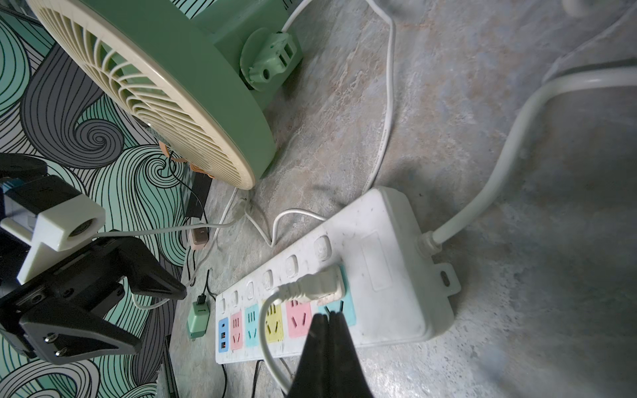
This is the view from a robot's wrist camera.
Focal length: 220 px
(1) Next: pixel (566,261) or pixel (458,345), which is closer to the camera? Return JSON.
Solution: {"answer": "pixel (566,261)"}
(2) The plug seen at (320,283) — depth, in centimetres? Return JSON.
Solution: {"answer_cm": 13.4}
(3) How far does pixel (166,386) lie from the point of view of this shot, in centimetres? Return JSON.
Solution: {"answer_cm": 54.0}
